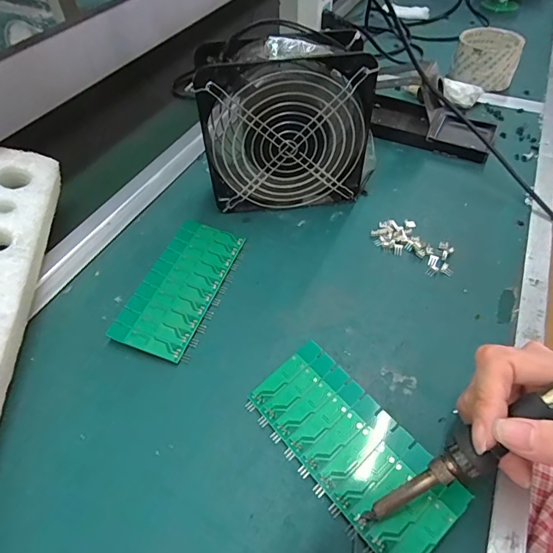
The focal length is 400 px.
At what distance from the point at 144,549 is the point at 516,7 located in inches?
40.65

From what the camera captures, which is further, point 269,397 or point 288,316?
point 288,316

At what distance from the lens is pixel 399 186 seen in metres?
0.439

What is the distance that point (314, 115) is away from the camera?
0.341 meters

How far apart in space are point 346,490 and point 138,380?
166 mm

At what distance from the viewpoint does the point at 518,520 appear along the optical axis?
23.8 cm

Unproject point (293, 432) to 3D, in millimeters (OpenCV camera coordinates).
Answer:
(12, 105, 269)

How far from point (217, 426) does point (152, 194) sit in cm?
26.2

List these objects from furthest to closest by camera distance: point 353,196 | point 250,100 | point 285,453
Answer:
point 353,196, point 250,100, point 285,453

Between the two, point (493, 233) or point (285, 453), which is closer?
point (285, 453)

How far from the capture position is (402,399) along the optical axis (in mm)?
288

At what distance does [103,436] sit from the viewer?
0.279 meters

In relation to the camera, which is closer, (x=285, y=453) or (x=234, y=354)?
(x=285, y=453)

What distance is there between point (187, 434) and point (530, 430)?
0.672 feet

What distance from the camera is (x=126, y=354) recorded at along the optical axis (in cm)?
31.5

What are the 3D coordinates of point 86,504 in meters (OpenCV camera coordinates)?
(-0.120, 0.144, 0.255)

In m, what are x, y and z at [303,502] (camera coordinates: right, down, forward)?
(0.017, 0.139, 0.247)

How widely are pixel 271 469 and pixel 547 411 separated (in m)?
0.162

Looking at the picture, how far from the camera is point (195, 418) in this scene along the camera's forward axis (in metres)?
0.283

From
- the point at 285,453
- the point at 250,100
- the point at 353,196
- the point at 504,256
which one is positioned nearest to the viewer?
the point at 285,453

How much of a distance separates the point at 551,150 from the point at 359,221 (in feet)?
0.884

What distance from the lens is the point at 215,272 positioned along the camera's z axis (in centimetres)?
35.9

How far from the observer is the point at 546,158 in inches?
18.19
